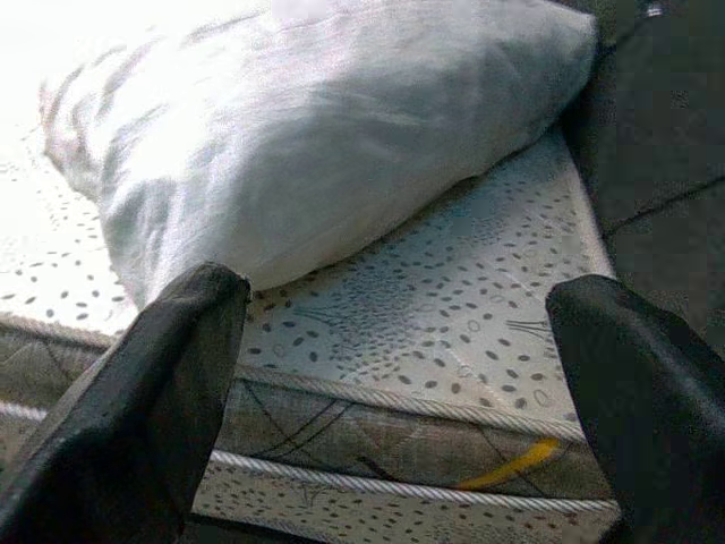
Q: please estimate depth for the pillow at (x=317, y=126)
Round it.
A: About 11 inches
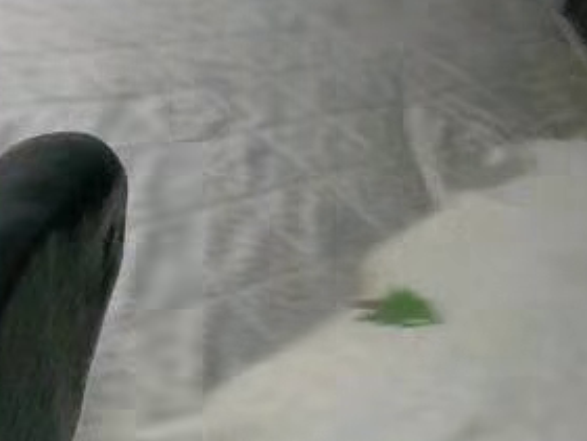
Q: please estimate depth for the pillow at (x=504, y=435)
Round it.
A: About 16 inches
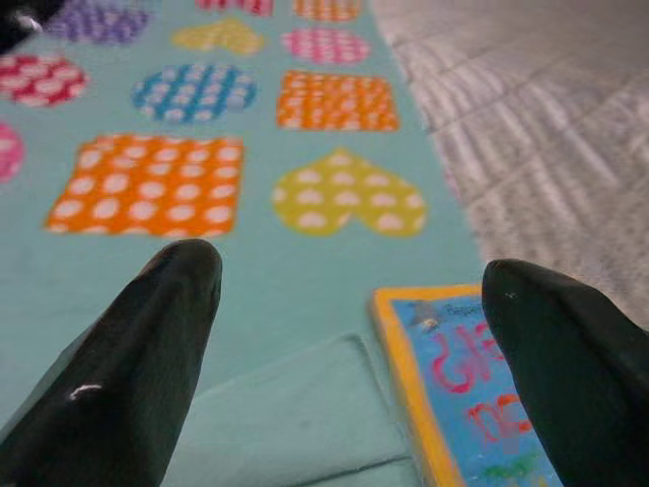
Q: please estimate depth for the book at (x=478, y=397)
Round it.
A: About 9 inches
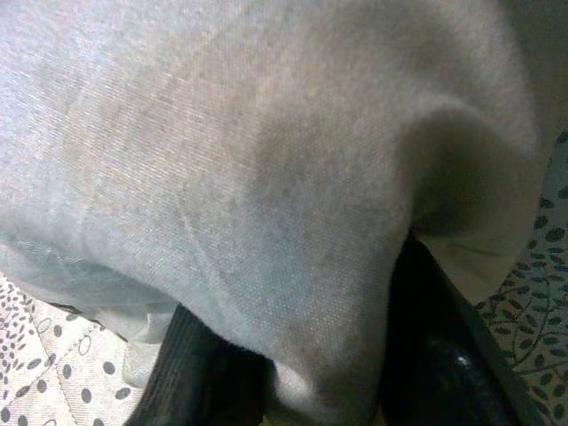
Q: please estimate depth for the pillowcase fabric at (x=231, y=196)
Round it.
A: About 2 inches
